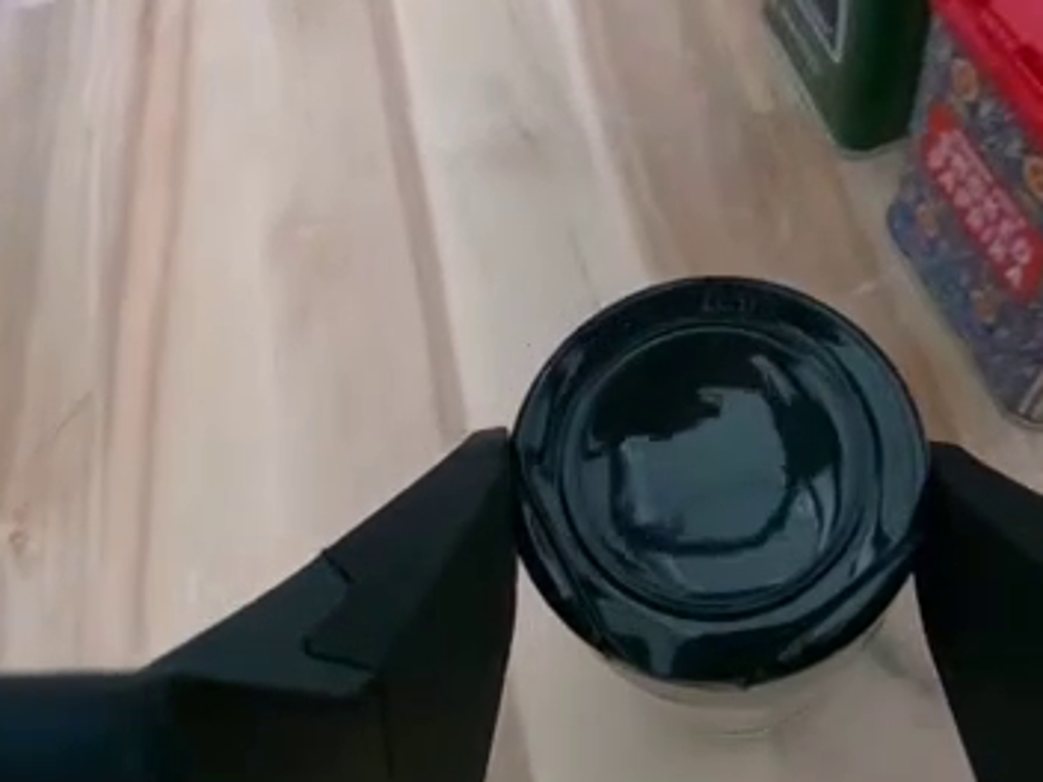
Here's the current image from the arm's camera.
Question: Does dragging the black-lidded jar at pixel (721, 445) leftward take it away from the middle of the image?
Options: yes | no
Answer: no

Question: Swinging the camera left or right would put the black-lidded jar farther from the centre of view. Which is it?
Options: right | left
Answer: left

